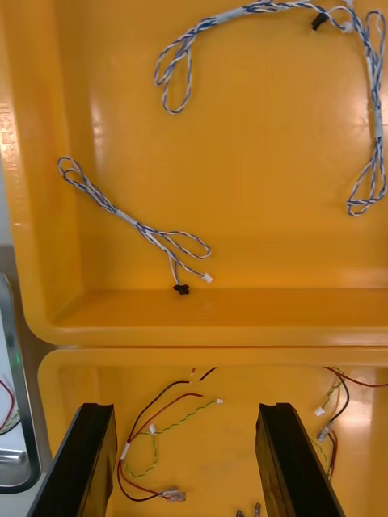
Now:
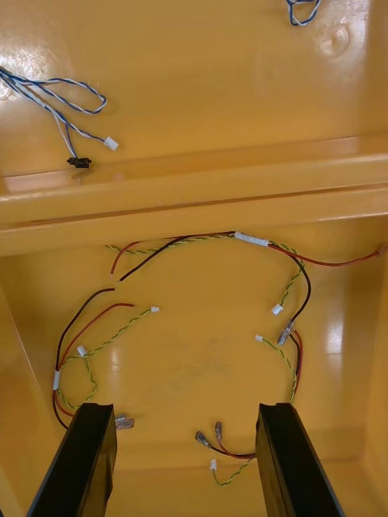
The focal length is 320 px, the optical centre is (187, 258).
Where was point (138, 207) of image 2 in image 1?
[239, 344]
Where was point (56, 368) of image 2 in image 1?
[128, 441]
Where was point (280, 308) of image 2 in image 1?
[322, 411]
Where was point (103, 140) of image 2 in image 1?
[202, 275]
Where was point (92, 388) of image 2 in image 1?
[154, 460]
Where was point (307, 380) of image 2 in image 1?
[340, 474]
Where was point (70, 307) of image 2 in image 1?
[150, 392]
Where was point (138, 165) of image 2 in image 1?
[228, 298]
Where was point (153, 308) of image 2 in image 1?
[218, 400]
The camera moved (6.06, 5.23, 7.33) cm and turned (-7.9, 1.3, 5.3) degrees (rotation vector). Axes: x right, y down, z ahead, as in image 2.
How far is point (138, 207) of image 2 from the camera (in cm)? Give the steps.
Match in image 1: (239, 344)
Lens distortion: small
Without the rotation = (239, 344) rotated by (7.9, -1.3, -5.3) degrees = (236, 293)
Disparity in x = 236 - 138 = 98 px
Pixels from centre = 236 - 187 = 49 px
Depth = (focal length * move right - pixels from centre * move ahead) / disparity = (320 * 6.06 - 49 * 7.33) / 98 = (1939.2 - 359.17) / 98 = 1580.03 / 98 = 16.1 cm
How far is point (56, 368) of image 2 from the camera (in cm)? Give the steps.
Match in image 1: (128, 441)
Lens distortion: small
Without the rotation = (128, 441) rotated by (7.9, -1.3, -5.3) degrees = (139, 392)
Disparity in x = 139 - 56 = 83 px
Pixels from centre = 139 - 187 = -48 px
Depth = (focal length * move right - pixels from centre * move ahead) / disparity = (320 * 6.06 - (-48) * 7.33) / 83 = (1939.2 - (-351.84)) / 83 = 2291.04 / 83 = 27.6 cm
